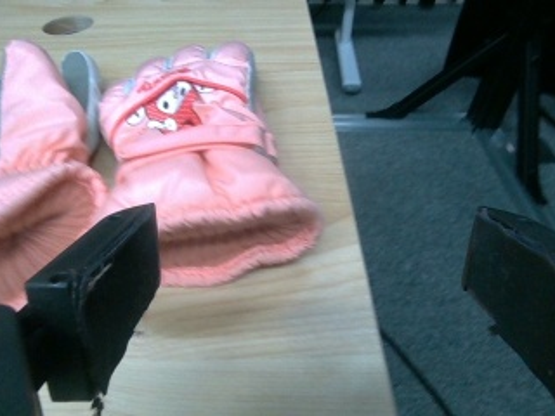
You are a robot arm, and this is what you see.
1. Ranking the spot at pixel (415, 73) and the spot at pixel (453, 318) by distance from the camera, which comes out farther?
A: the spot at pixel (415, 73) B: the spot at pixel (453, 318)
A
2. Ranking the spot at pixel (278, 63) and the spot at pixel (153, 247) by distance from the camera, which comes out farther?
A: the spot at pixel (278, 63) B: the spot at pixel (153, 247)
A
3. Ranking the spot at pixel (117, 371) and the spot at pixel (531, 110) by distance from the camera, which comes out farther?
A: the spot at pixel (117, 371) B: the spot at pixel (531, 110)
B
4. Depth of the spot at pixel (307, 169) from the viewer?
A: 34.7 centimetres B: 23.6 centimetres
B
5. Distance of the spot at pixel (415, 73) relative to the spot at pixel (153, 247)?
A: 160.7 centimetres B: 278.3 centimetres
A
